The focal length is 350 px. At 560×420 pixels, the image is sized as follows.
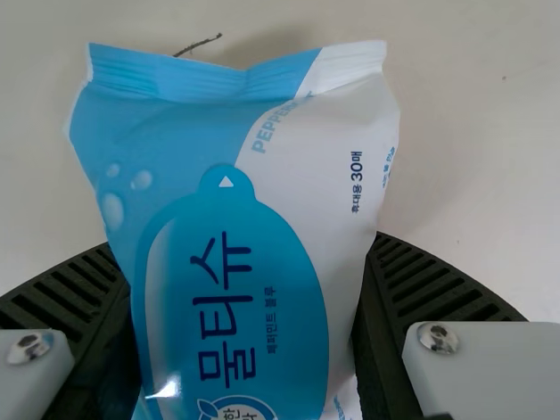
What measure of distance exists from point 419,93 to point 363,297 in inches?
2.93

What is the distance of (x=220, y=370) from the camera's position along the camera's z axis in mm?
84

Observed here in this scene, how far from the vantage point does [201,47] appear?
11.8 cm

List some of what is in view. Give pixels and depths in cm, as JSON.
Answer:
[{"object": "wet wipes pack", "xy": [236, 184], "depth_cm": 8.1}]

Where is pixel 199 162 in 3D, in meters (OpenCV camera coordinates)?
(-0.019, -0.011, 0.080)

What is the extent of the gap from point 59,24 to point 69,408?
0.122 metres

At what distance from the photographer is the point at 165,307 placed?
0.082m

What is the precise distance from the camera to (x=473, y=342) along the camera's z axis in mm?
64

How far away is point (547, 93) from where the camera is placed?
116 mm

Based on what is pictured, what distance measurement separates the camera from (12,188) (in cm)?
13.5

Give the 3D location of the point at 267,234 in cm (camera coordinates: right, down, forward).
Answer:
(-0.3, 0.6, 8.3)

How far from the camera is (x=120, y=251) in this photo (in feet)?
0.272

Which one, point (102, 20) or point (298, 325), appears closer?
point (298, 325)

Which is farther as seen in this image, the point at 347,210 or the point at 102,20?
the point at 102,20

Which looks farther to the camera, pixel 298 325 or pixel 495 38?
pixel 495 38

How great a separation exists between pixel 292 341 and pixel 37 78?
127 mm

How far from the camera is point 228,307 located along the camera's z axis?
0.083 m

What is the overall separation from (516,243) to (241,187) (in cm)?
11.2
